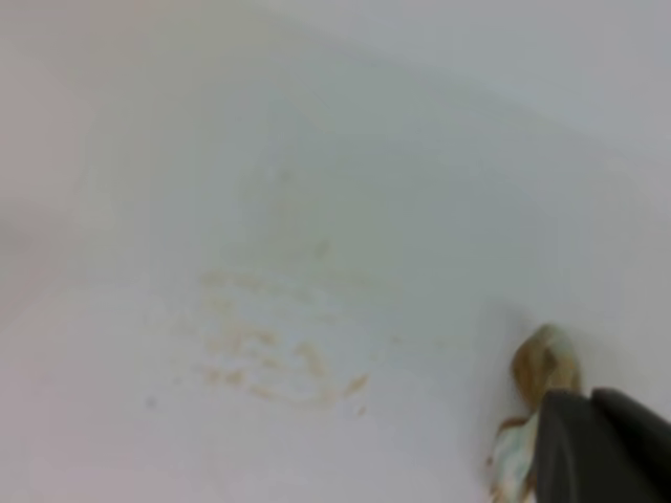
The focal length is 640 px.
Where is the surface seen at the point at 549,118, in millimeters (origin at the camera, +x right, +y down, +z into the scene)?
(205, -138, 584)

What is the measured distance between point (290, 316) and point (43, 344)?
0.175 meters

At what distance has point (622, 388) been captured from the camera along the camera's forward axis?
0.463 meters

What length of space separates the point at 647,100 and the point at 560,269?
0.522 ft

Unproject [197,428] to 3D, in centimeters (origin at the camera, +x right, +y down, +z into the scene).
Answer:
(-8.4, 10.6, 42.8)

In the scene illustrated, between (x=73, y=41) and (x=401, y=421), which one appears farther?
(x=73, y=41)

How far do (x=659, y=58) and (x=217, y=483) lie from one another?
17.99 inches

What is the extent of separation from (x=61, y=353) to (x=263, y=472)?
16.6 cm

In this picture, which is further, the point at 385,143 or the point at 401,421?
the point at 385,143

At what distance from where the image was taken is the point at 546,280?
0.516 meters

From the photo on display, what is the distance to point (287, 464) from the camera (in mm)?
418

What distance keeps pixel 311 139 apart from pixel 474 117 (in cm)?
16.1

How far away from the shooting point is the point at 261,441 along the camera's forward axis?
42.6 cm

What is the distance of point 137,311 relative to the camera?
18.66 inches

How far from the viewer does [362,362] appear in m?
0.464

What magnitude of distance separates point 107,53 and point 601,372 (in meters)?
0.510

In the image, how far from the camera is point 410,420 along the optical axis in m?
0.440

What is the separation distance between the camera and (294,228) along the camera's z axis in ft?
1.735

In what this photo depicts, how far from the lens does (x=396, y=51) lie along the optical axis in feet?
1.977

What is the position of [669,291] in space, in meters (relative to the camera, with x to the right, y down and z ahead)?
(0.276, 0.017, 0.514)
